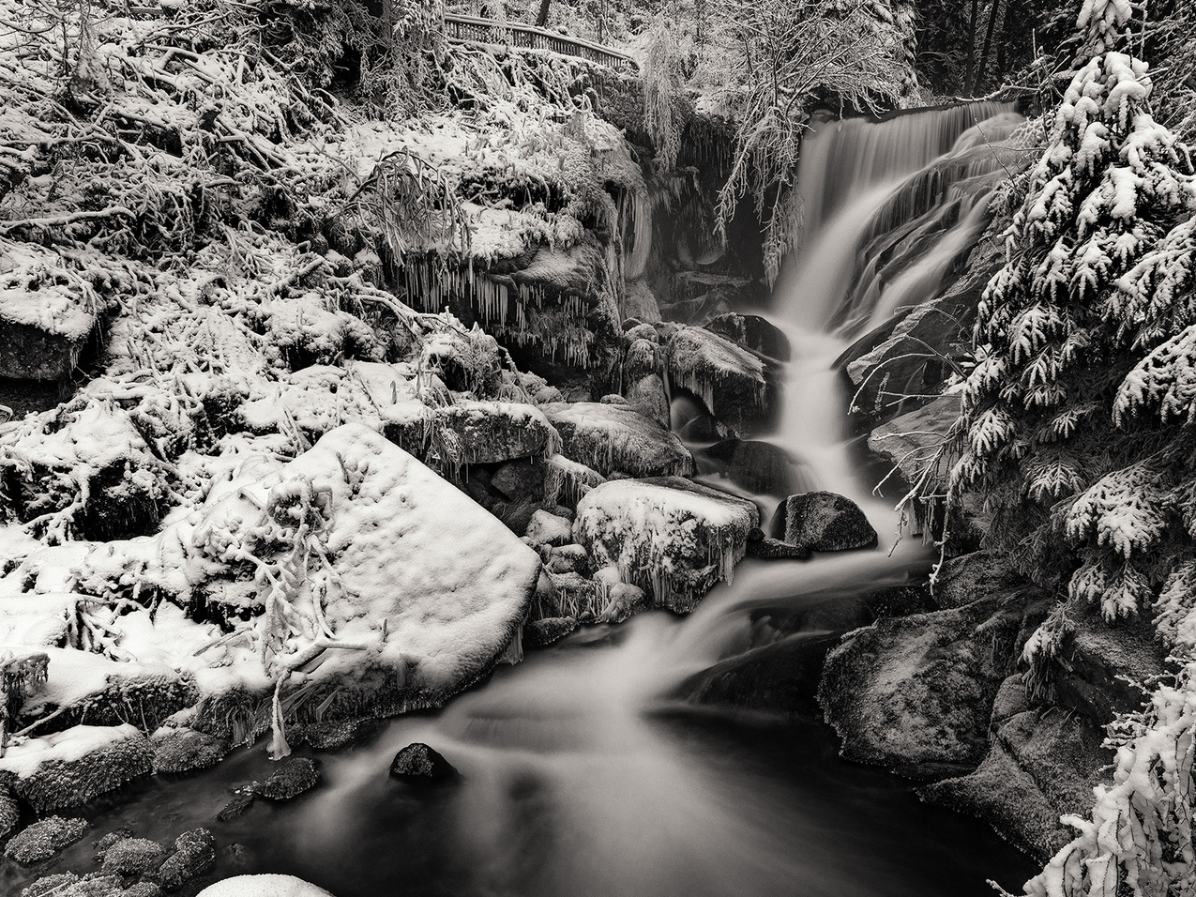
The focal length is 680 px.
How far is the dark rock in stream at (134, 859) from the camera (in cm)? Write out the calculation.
Edges: (103, 857), (165, 857)
True span ≈ 37.4 cm
Span in the image = 165 - 103 = 62 px
Distance from the camera = focal length * true span / span in the image = 680 * 37.4 / 62 = 410.2 cm
